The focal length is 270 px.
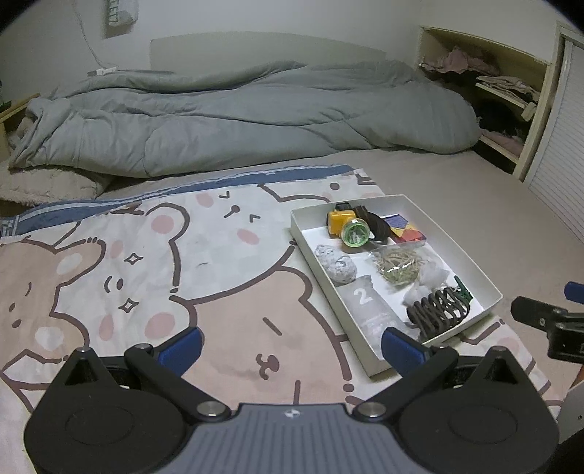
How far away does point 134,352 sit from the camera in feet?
0.277

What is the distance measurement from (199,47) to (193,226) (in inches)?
36.24

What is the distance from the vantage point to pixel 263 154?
711 mm

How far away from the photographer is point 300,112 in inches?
28.78

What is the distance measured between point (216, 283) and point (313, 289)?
0.149 metres

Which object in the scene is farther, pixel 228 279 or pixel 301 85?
pixel 301 85

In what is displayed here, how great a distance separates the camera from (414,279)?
412mm

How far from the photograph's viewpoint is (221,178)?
64.4 cm

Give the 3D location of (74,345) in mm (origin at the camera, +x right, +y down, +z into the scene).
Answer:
(-325, 120, 299)

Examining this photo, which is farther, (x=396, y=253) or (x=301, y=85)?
(x=301, y=85)

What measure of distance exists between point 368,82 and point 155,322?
1186 mm

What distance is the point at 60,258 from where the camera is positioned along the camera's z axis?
0.401m

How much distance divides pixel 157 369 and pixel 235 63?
124.6 centimetres

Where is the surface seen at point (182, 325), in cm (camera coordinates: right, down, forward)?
(-15.1, 8.2, 35.0)

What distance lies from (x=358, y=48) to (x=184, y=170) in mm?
1111

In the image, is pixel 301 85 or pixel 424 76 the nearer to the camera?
pixel 301 85

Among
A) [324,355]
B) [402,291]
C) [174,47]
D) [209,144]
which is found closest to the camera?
[324,355]

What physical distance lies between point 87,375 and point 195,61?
1.232 metres

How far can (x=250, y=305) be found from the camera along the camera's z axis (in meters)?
0.386

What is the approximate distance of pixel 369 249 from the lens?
1.594 ft

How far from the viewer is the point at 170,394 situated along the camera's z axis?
0.064 meters

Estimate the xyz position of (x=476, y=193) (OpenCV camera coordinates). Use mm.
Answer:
(620, -242, 739)

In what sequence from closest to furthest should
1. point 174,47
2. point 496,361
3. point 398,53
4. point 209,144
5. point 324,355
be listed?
point 496,361 < point 324,355 < point 209,144 < point 174,47 < point 398,53
